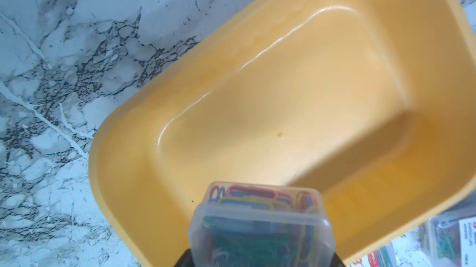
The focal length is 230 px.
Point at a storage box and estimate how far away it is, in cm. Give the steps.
Location: (453, 37)
Edge pixels: (137, 258), (467, 19)
Apparent size = sqrt((467 - 137)^2 + (258 - 19)^2) = 407 px
True size: about 24.4 cm
Distance from the camera = focal length * true size / apparent size = 230 * 24.4 / 407 = 13.8 cm
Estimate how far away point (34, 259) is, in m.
0.232
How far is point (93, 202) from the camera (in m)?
0.219
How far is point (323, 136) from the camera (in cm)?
19.9
